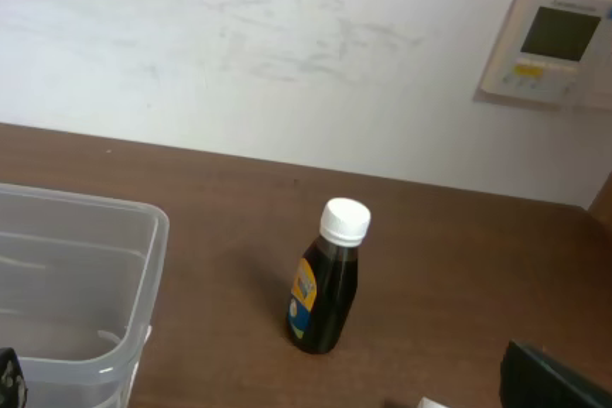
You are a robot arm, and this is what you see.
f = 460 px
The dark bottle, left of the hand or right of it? Right
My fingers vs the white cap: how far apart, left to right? 65 mm right
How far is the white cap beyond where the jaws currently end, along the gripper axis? 194 mm
